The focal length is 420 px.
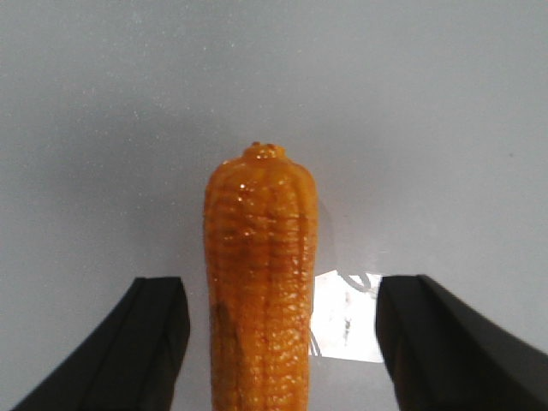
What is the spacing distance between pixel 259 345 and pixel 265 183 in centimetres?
5.2

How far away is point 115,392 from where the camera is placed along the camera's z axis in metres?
0.073

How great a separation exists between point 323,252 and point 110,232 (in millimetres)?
95

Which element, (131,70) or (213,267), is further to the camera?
(131,70)

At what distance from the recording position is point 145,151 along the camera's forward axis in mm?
185

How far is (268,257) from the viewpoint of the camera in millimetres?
133

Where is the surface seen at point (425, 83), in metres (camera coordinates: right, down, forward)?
(0.066, -0.048, 0.181)

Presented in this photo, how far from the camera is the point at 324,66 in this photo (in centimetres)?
18.1

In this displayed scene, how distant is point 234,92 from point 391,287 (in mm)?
112

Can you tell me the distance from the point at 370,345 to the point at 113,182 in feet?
0.443

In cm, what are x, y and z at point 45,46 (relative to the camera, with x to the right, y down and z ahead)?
(-9.7, -6.4, 18.3)

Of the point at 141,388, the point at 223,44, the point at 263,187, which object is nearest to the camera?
the point at 141,388

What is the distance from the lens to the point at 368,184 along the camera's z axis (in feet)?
0.604

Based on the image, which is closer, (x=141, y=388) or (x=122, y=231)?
(x=141, y=388)

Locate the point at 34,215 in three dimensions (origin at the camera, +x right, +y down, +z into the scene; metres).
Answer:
(-0.105, 0.009, 0.189)

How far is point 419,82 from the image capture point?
0.181 metres

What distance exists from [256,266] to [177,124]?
0.269 feet

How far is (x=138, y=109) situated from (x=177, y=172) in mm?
32

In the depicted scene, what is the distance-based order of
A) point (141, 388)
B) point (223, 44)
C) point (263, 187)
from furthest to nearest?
point (223, 44), point (263, 187), point (141, 388)

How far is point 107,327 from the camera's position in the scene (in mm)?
91

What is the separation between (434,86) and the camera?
0.181 meters

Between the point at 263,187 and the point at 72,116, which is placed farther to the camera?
the point at 72,116

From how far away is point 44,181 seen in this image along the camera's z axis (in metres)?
0.187
